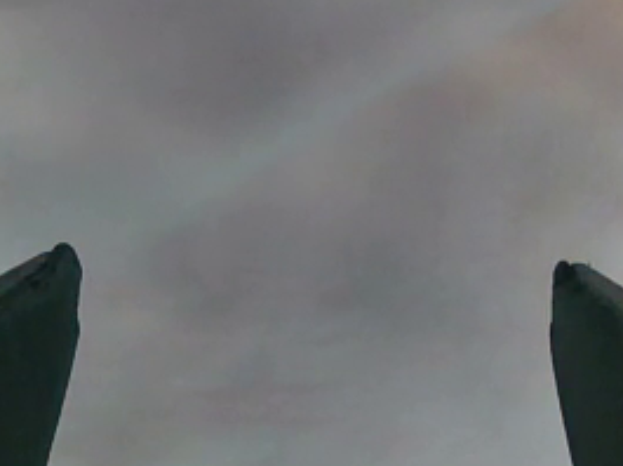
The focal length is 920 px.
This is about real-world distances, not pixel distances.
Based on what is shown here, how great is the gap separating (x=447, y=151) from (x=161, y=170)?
6.5 cm

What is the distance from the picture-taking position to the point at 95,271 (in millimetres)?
206

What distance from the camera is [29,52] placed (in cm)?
18.5

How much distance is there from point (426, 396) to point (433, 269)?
1.42 inches

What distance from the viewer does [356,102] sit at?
201 mm

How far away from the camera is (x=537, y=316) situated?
234 mm

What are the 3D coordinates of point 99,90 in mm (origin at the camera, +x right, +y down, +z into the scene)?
(-44, -30, 190)

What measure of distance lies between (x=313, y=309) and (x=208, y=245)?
31 millimetres

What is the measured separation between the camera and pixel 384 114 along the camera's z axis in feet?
0.669

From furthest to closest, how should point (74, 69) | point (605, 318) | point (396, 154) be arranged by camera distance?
1. point (396, 154)
2. point (74, 69)
3. point (605, 318)

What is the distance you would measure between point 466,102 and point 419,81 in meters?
0.013

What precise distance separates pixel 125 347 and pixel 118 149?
0.048 m

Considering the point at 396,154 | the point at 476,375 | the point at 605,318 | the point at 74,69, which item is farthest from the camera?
the point at 476,375

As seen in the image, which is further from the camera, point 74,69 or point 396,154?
point 396,154

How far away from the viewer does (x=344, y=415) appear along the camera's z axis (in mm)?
235

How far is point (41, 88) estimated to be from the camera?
0.616 ft

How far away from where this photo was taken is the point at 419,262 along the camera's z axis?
0.725 ft

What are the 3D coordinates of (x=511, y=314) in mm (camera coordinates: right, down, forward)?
(50, 20, 232)

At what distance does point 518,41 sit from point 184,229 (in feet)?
0.281

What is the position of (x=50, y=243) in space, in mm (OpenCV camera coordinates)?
(-56, 2, 202)

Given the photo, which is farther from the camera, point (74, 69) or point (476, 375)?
point (476, 375)

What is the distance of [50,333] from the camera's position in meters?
0.140
